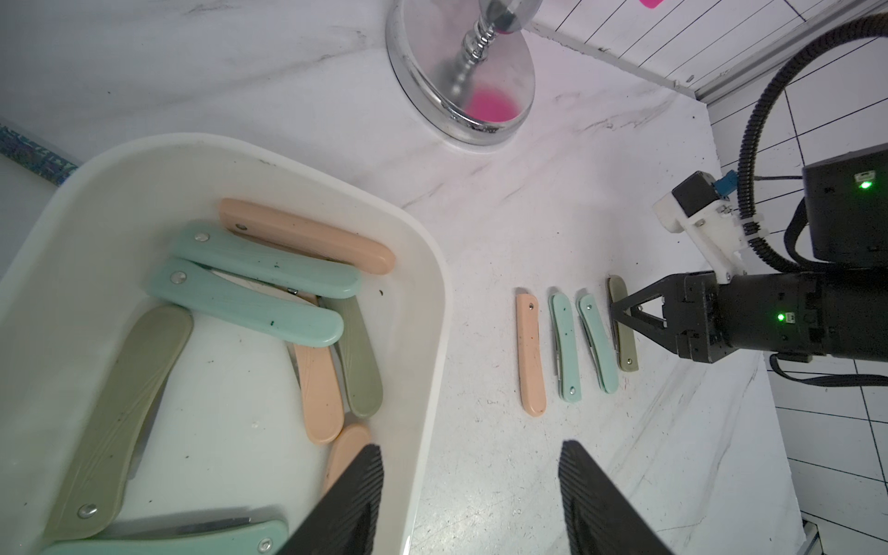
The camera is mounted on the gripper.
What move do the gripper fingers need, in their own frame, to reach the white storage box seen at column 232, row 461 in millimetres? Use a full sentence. My fingers reach the white storage box seen at column 232, row 461 once I move 123 millimetres to the left, 71 millimetres down and 46 millimetres forward.
